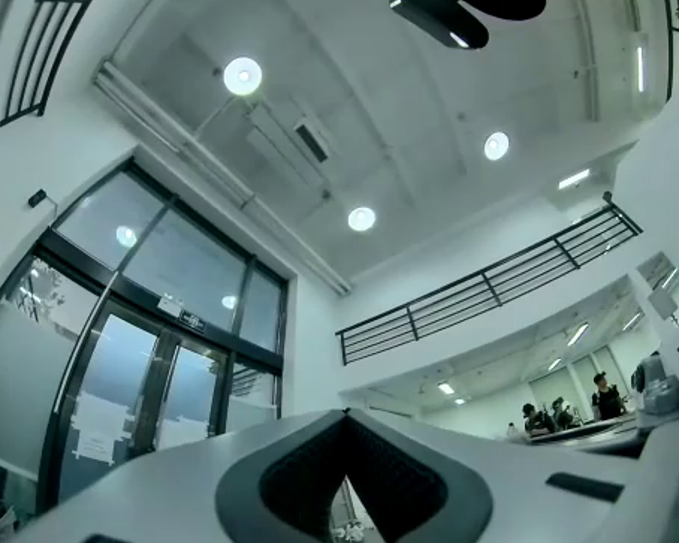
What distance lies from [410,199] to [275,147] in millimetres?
3069

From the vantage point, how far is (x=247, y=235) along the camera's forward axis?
12.262 feet

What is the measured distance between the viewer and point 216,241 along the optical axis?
3474 mm

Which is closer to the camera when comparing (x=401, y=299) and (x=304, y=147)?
(x=304, y=147)

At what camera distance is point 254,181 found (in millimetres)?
4354

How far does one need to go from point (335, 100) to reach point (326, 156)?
1345 mm

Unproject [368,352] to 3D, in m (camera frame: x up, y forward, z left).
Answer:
(-1.582, 4.226, -0.573)

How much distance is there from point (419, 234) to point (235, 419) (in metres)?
5.348

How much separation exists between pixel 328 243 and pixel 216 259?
284.9 centimetres

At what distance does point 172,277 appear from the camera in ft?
8.274

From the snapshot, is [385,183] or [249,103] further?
[385,183]

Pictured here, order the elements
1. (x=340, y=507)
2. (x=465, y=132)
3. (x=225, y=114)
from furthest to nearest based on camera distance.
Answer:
(x=465, y=132) > (x=225, y=114) > (x=340, y=507)

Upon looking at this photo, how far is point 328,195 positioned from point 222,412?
169.54 inches

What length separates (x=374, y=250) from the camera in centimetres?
574.4

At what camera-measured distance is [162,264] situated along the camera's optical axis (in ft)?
8.075

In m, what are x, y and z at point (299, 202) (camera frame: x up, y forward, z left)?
(1.491, 4.820, 0.849)

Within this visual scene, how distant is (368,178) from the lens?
182.90 inches

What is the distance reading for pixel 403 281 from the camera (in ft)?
15.906

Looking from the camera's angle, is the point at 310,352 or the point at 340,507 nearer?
the point at 340,507

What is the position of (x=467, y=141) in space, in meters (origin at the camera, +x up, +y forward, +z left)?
(2.769, 4.073, -2.602)

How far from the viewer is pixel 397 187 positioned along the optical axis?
4.809 metres

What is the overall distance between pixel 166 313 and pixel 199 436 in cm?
137.9

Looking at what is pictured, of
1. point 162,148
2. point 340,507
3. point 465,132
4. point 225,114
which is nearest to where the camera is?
point 340,507
